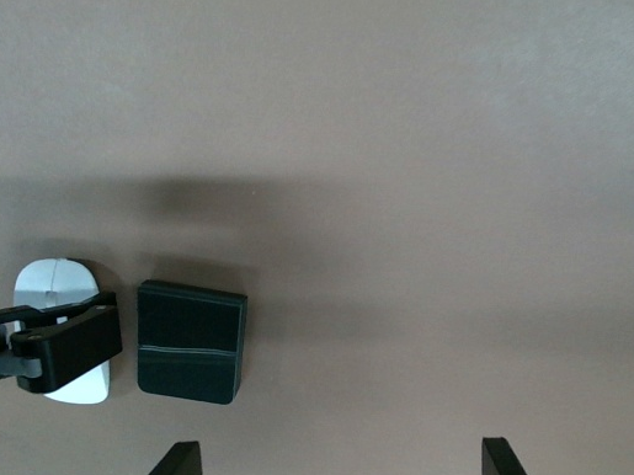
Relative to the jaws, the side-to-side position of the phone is 11.2 centimetres left.
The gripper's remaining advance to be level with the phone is 16.6 centimetres.
